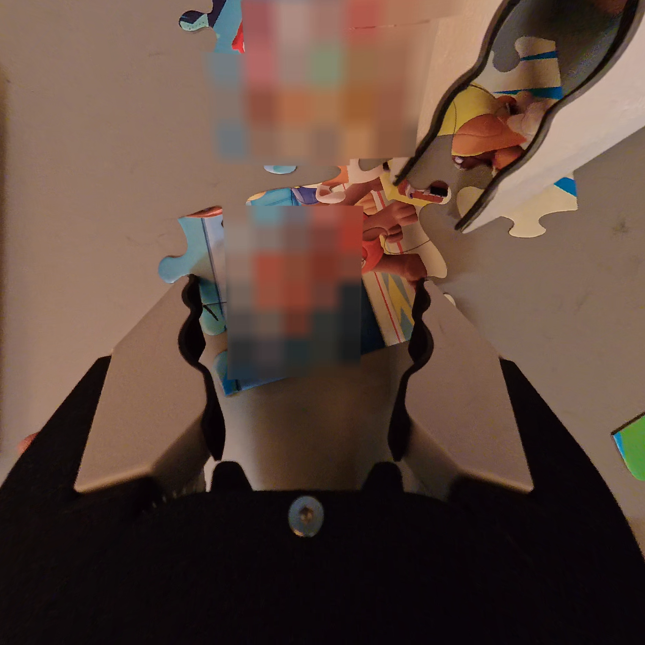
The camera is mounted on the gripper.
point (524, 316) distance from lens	154 millimetres.
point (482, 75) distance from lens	152 millimetres.
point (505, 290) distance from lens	154 millimetres.
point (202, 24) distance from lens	143 millimetres.
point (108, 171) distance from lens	141 millimetres.
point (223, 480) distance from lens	59 millimetres.
